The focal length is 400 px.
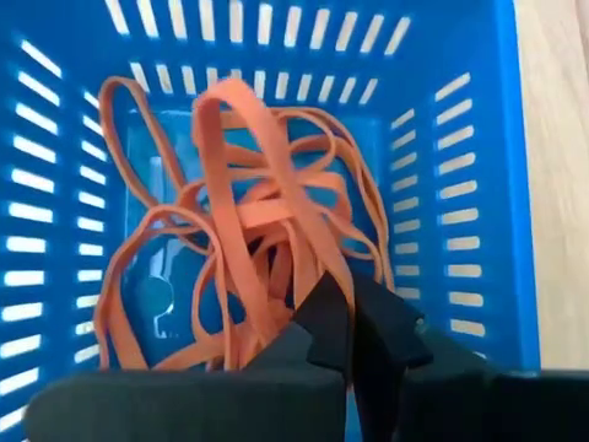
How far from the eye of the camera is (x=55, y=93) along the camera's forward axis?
97mm

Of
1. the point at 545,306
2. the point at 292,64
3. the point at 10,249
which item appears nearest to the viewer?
the point at 10,249

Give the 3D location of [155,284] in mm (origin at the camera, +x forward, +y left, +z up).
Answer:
(122, 42, -19)

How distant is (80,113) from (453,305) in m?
0.11

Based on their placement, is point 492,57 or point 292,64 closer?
point 492,57

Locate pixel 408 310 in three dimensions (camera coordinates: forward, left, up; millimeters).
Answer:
(78, -23, -18)

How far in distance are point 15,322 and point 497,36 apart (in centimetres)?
12.1

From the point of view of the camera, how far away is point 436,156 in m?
0.11

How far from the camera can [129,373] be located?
36 mm

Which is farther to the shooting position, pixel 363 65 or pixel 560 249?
pixel 560 249

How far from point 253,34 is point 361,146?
53mm

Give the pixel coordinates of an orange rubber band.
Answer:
(234, 146)

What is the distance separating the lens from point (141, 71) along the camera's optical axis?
115 mm

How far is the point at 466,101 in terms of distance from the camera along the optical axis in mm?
99

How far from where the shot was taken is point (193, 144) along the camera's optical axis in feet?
0.42

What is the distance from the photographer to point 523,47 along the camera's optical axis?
0.16m

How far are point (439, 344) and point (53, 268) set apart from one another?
8.7 cm

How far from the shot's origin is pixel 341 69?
117 mm
